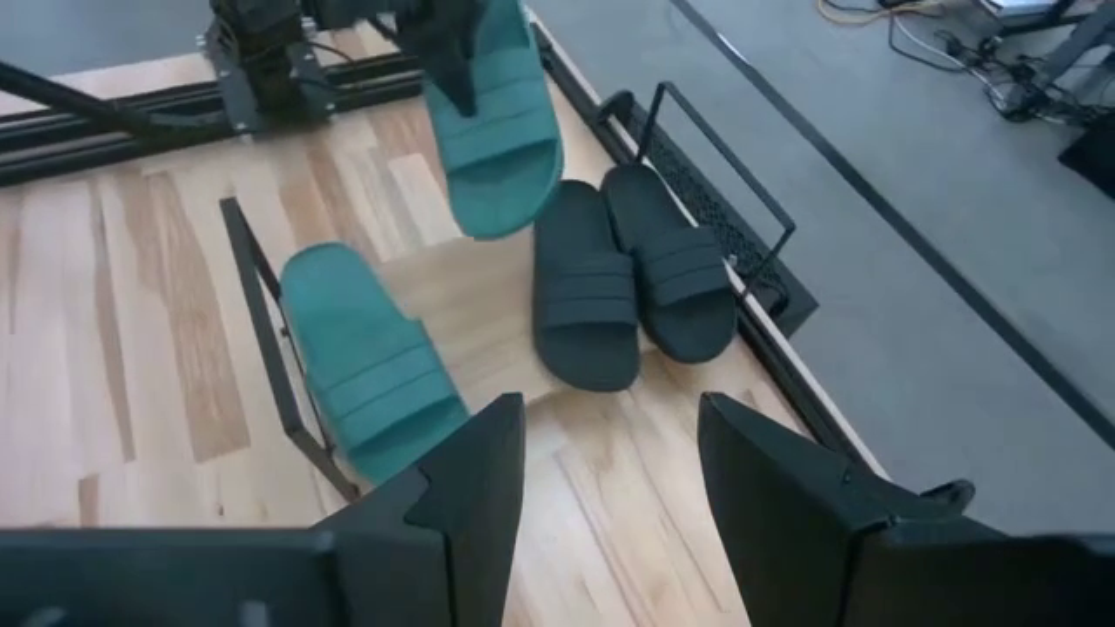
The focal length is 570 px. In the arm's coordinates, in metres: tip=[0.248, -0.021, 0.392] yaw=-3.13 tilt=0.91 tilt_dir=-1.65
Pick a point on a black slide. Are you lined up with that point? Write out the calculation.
Black slide: at (586, 310)
Where the gripper would land if lowered vertically: (515, 598)
Error right in the image ≈ 0.049 m
Error up in the image ≈ 0.222 m
Image right, in the arm's axes = (cos(yaw), sin(yaw)) = (cos(-3.13), sin(-3.13)) = (-1.000, -0.012)
Image up, in the arm's axes = (-sin(yaw), cos(yaw)) = (0.012, -1.000)
Move = error right · image right + error up · image up = 0.049 · (-1.000, -0.012) + 0.222 · (0.012, -1.000) = (-0.046, -0.223) m
New position = tip + move = (0.248, -0.021) + (-0.046, -0.223) = (0.202, -0.244) m
Distance to move = √((-0.046)² + (-0.223)²) = 0.228 m
Lined up (within 0.02 m)? 0.228 ≥ 0.02, so no
